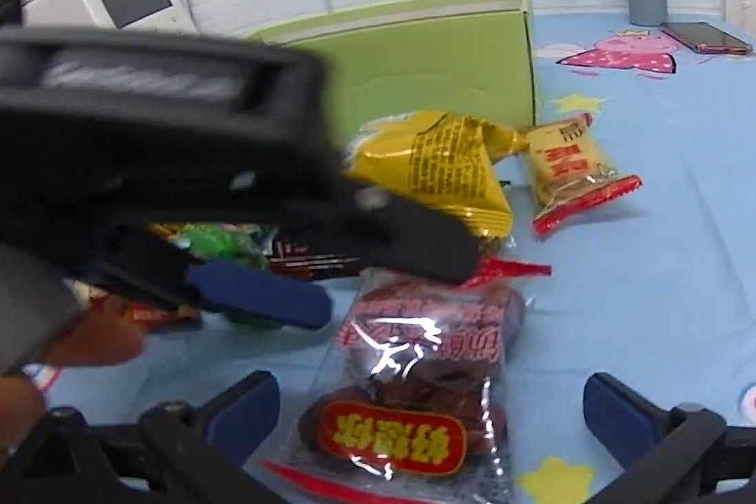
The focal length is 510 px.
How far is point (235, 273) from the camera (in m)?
0.17
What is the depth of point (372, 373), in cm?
14.2
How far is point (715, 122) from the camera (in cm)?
33.6
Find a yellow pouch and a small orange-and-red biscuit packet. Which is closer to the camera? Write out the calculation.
Yellow pouch: pixel (433, 157), depth ≈ 19.2 cm
Small orange-and-red biscuit packet: pixel (575, 179), depth ≈ 24.6 cm
Depths: 19.2 < 24.6
Closer to the camera: yellow pouch
